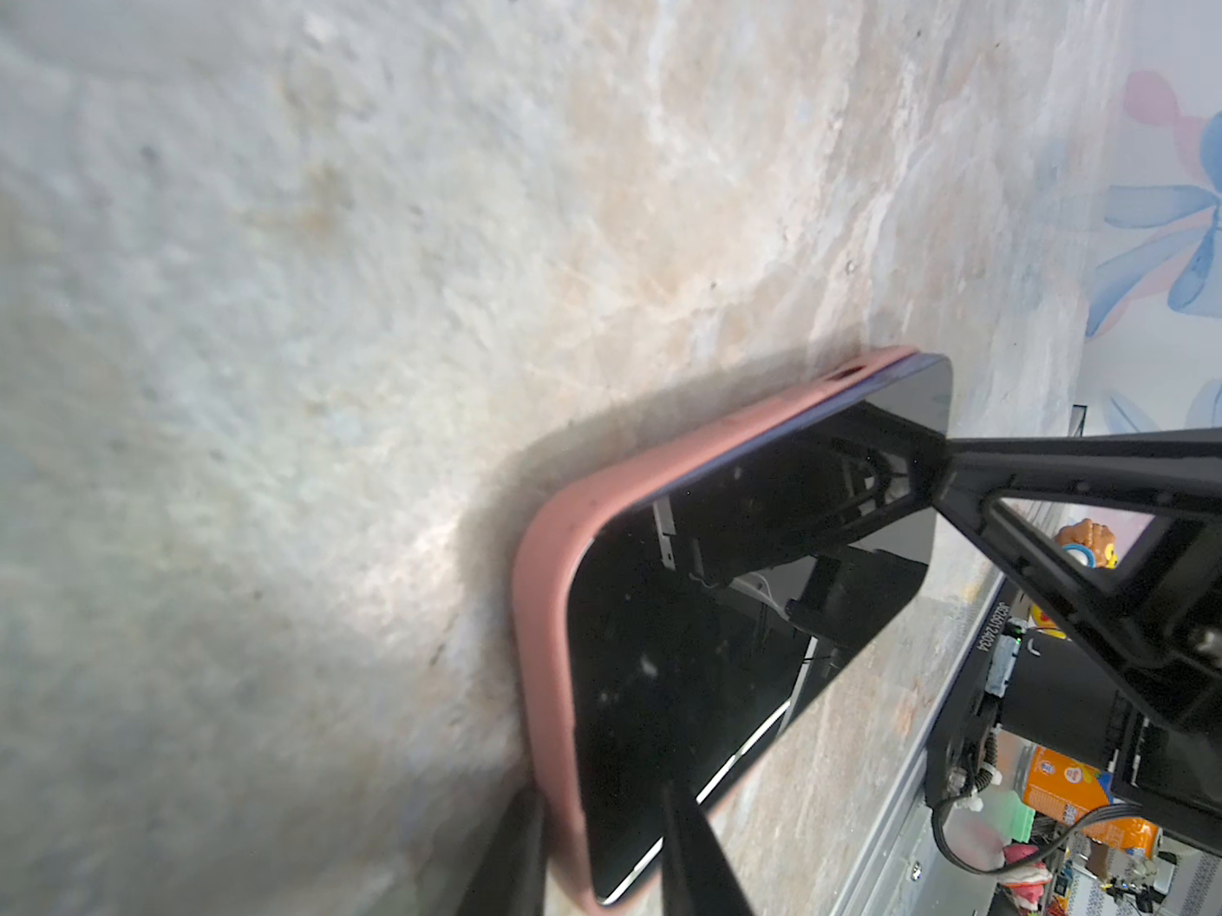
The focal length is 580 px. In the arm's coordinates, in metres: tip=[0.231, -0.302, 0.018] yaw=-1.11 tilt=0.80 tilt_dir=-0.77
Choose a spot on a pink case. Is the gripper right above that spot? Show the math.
Pink case: pixel (551, 595)
Where the gripper would land: (598, 817)
Error right in the image ~ -0.010 m
Error up in the image ~ 0.039 m
Image right, in the arm's axes = (cos(yaw), sin(yaw)) = (cos(-1.11), sin(-1.11)) = (0.445, -0.896)
Image up, in the arm's axes = (-sin(yaw), cos(yaw)) = (0.896, 0.445)
Move = error right * image right + error up * image up = -0.010 * (0.445, -0.896) + 0.039 * (0.896, 0.445) = (0.030, 0.026) m
Target = tip + move = (0.231, -0.302) + (0.030, 0.026) = (0.261, -0.276) m
Length of the move = sqrt(0.030**2 + 0.026**2) = 0.040 m
Lined up (within 0.02 m)? 0.040 >= 0.02, so no
